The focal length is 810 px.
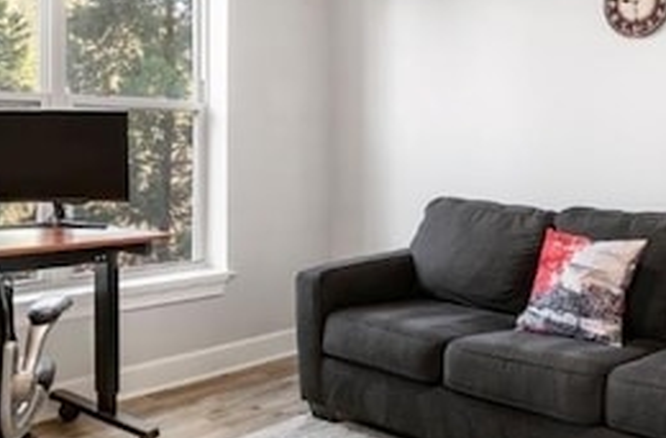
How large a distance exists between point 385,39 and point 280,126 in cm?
73

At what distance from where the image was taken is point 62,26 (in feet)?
11.9

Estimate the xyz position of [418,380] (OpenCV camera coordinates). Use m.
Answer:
(0.32, 0.57, 2.91)

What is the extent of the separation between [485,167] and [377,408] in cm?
137

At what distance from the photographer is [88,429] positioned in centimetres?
342

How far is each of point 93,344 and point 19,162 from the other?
0.89 m

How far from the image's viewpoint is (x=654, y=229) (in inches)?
114

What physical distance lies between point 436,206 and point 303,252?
111 centimetres

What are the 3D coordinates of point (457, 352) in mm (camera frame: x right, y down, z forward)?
(433, 453, 2767)

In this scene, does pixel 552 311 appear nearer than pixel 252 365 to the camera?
Yes

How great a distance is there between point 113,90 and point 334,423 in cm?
182

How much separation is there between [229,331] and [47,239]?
4.71ft

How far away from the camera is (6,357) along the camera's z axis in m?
1.89

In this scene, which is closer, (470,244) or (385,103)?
(470,244)

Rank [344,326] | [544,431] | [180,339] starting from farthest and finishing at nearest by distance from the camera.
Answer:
[180,339], [344,326], [544,431]

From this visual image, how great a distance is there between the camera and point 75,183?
3.29 m

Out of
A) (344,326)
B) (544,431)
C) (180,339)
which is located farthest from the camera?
(180,339)

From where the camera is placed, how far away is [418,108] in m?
4.15

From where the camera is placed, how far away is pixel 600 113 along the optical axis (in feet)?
11.1

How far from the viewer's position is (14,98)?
11.6 feet

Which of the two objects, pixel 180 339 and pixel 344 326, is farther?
pixel 180 339

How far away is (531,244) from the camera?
3.23 m

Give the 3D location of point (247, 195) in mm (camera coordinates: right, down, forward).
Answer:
(-424, -126, 4247)
